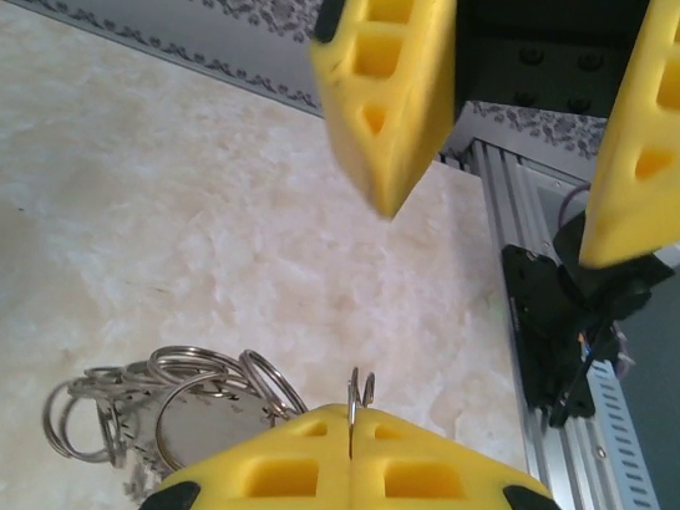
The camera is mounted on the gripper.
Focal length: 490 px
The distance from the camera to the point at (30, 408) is 30.3 centimeters.
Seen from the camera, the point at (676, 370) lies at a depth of 53.9 centimeters.
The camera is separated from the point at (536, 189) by 68.4 centimeters.
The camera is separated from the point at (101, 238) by 39.7 centimeters.
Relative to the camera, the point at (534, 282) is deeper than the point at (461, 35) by 40.0 centimeters.
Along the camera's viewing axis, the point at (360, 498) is 6.1 centimeters out.
